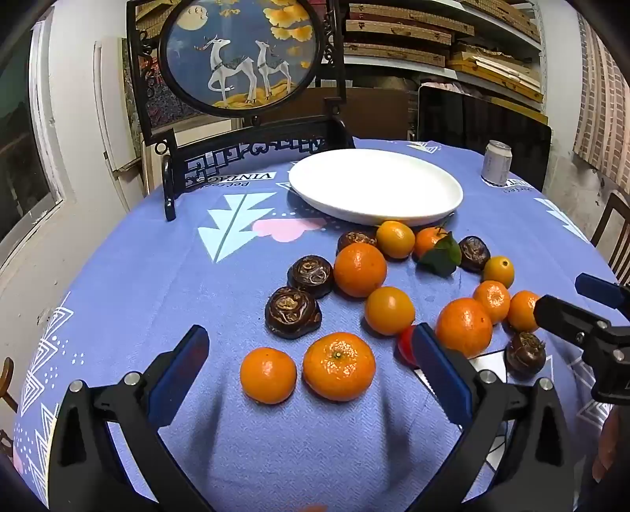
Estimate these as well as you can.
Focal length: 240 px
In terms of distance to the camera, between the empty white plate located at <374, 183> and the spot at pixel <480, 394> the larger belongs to the empty white plate located at <374, 183>.
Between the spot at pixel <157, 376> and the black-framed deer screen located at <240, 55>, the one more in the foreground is the spot at pixel <157, 376>.
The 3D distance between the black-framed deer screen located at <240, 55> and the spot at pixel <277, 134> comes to 177mm.
